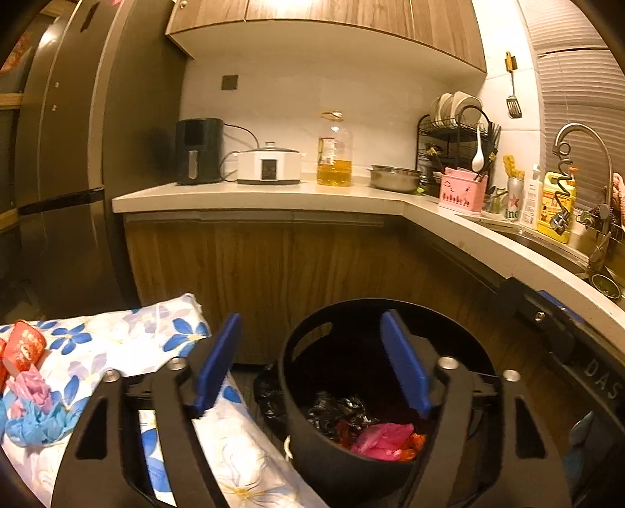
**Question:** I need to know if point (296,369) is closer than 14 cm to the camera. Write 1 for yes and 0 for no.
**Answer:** 0

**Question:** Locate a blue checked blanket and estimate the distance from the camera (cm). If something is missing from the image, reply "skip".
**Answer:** skip

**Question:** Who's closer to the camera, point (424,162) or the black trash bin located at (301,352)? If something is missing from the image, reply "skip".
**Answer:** the black trash bin located at (301,352)

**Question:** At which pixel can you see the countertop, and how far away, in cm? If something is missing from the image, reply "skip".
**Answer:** (254,199), 66.9 cm

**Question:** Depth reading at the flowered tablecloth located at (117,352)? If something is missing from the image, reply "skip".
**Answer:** 25.2 cm

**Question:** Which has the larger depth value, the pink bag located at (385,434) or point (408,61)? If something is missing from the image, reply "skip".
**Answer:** point (408,61)

